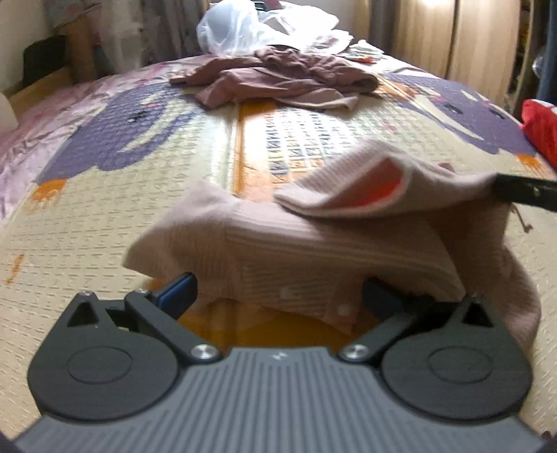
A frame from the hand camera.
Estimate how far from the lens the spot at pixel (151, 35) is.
around 113.4 centimeters
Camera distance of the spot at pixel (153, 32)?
around 112.6 centimeters
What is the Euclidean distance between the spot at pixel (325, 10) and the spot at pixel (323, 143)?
around 178.8 centimeters
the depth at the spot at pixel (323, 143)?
around 34.4 centimeters
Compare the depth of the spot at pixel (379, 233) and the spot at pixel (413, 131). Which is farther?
the spot at pixel (413, 131)
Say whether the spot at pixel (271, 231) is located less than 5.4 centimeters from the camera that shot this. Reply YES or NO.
NO
